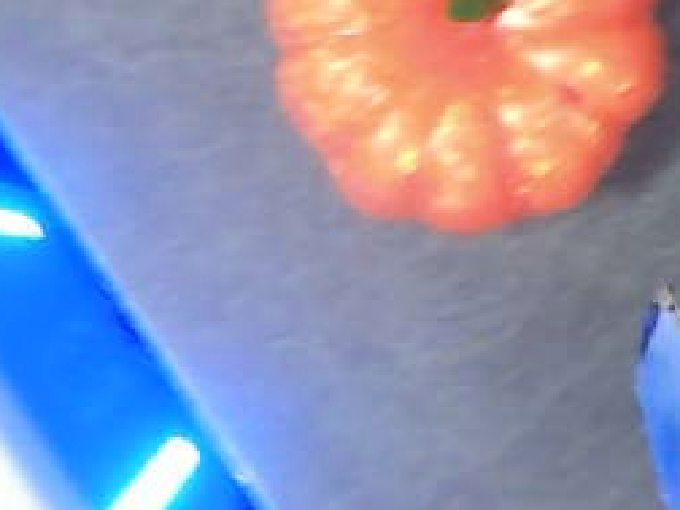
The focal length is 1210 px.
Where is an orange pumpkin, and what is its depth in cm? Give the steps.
Location: (465, 31)
Edges: (282, 61), (653, 6)
Apparent size = sqrt((653 - 282)^2 + (61 - 6)^2) = 375 px
Real size: about 7.4 cm
Depth = focal length * real size / apparent size = 1210 * 7.4 / 375 = 23.9 cm
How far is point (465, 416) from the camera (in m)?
0.283
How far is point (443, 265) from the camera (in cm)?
28.7
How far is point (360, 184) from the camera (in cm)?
24.9
